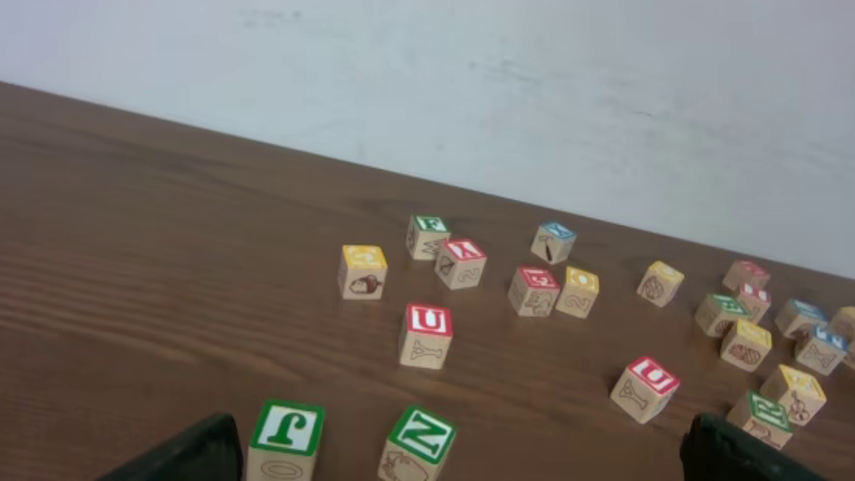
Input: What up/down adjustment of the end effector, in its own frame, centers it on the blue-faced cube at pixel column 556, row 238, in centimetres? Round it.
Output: 12 cm down
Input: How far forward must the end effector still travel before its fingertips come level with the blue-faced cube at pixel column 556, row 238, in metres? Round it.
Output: Approximately 0.39 m
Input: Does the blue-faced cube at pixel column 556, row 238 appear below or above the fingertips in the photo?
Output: Above
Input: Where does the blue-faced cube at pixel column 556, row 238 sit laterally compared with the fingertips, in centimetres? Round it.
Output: 10 cm right
